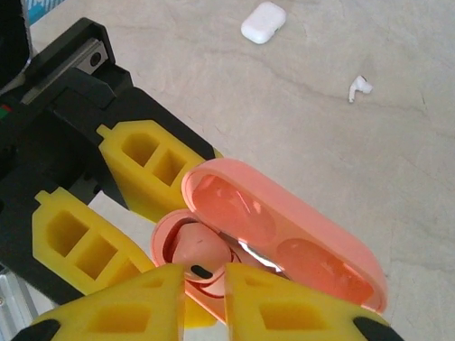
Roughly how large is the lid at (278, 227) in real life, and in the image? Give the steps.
Physical span ~ 5.6 cm
Edge pixels: (190, 171), (385, 297)
Span in the image = sqrt((385 - 190)**2 + (297 - 171)**2) = 232 px
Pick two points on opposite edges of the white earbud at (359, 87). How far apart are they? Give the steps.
Physical span ~ 2.8 cm
Edge pixels: (349, 99), (366, 81)
Span in the image = sqrt((366 - 349)**2 + (99 - 81)**2) = 25 px
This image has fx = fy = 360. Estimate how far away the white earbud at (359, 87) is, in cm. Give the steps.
Distance from the camera = focal length * physical span / span in the image = 360 * 2.8 / 25 = 40.3 cm
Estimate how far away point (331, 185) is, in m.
0.391
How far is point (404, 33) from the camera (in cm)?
43.6
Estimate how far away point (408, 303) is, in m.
0.333
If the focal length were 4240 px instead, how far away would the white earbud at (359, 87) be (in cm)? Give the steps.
Distance from the camera = focal length * physical span / span in the image = 4240 * 2.8 / 25 = 474.9 cm
